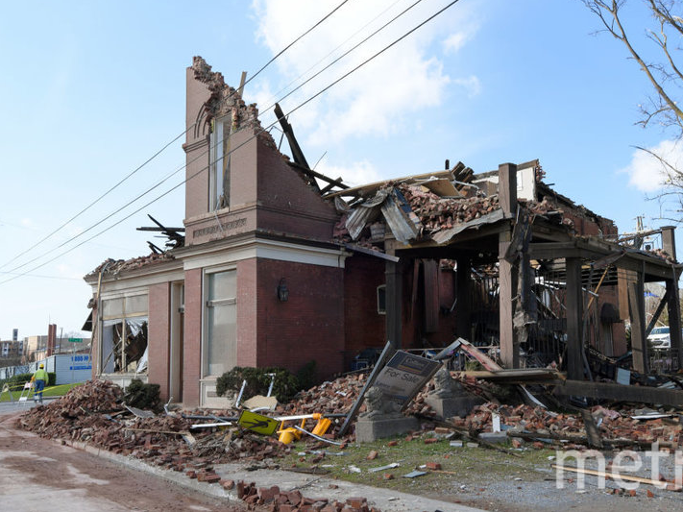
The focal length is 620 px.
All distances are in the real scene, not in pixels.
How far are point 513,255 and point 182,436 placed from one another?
25.4 feet

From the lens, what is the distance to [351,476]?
8.30 meters

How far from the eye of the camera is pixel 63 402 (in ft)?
53.4

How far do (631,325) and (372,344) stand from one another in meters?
7.30

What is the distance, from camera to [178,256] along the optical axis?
56.8ft

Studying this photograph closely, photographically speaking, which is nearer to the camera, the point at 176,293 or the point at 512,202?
the point at 512,202

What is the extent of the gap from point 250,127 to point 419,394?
8.23 metres

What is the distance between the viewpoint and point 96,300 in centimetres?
2221

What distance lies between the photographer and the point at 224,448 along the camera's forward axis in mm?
10625

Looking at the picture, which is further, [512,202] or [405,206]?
[405,206]

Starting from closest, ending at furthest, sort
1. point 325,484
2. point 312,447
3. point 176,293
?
1. point 325,484
2. point 312,447
3. point 176,293

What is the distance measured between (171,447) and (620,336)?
76.8ft

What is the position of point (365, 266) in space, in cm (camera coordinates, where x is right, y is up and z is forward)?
(69, -30, 1787)

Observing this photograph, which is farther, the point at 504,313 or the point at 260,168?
the point at 260,168

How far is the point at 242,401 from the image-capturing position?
47.1 ft

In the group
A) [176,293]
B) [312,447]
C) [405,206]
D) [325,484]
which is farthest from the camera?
[176,293]

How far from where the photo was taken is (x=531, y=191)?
21483 millimetres

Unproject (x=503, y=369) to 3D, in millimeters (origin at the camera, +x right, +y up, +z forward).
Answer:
(3390, -2366, 12999)

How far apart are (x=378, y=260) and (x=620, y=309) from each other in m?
13.6

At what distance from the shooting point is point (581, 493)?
684cm

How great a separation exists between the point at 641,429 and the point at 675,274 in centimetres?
952

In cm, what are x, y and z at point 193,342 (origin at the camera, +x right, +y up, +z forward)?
(-392, -229, 1658)

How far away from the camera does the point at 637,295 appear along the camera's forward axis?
17.5m
